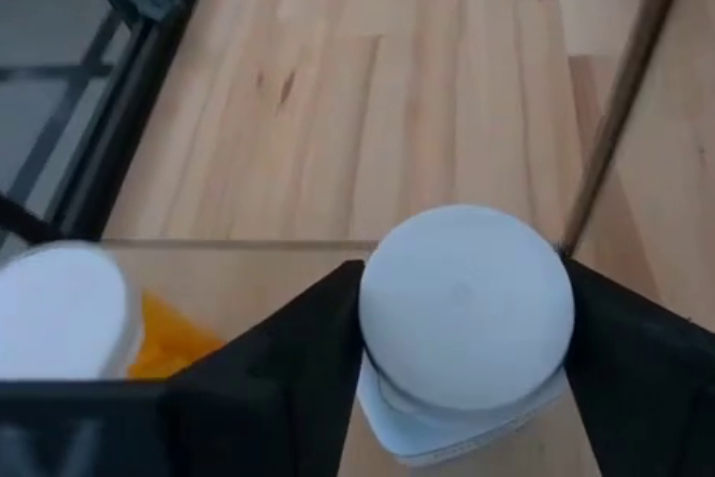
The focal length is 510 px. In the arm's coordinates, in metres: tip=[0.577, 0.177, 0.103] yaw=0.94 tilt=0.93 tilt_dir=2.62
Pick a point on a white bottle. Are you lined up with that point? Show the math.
White bottle: at (466, 304)
Spot straight below the gripper: (465, 289)
Offset right in the image ≈ 0.001 m
Offset up in the image ≈ -0.012 m
Image right, in the arm's axes = (cos(yaw), sin(yaw)) = (cos(0.94), sin(0.94)) = (0.590, 0.808)
Image up, in the arm's axes = (-sin(yaw), cos(yaw)) = (-0.808, 0.590)
Move = offset right × image right + offset up × image up = 0.001 × (0.590, 0.808) + (-0.012) × (-0.808, 0.590) = (0.010, -0.006) m
Target = tip + move = (0.577, 0.177) + (0.010, -0.006) = (0.587, 0.171) m
Length of the move = √(0.010² + (-0.006)²) = 0.012 m
Lined up (within 0.02 m)? 0.012 < 0.02, so yes
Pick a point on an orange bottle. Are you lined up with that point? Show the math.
Orange bottle: at (49, 325)
Spot straight below the gripper: (465, 289)
Offset right in the image ≈ -0.089 m
Offset up in the image ≈ -0.008 m
Image right, in the arm's axes = (cos(yaw), sin(yaw)) = (cos(0.94), sin(0.94)) = (0.590, 0.808)
Image up, in the arm's axes = (-sin(yaw), cos(yaw)) = (-0.808, 0.590)
Move = offset right × image right + offset up × image up = -0.089 × (0.590, 0.808) + (-0.008) × (-0.808, 0.590) = (-0.046, -0.077) m
Target = tip + move = (0.577, 0.177) + (-0.046, -0.077) = (0.531, 0.100) m
Length of the move = √((-0.046)² + (-0.077)²) = 0.090 m
Lined up (within 0.02 m)? 0.090 ≥ 0.02, so no
